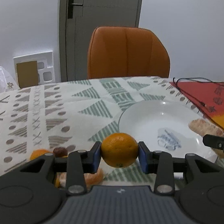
Kindly provide the distance between the point at (185, 127) and the orange chair near (127, 53). Give it in centimeters. Answer in JSON.
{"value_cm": 57.4}
Kindly provide the distance between the point at (62, 16) and the point at (62, 59). Give it in centimeters. Answer in JSON.
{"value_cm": 48.2}
Kindly provide the distance between the point at (93, 12) and the point at (57, 0). Give it in centimeters. Answer in JSON.
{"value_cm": 41.3}
Kindly provide the distance between the point at (22, 61) and the point at (221, 5). Give it in centimeters. Answer in JSON.
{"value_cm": 181.7}
Where along the depth axis is the orange chair near (127, 53), counting from the camera? Give it in centimeters. Answer in JSON.
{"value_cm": 76.3}
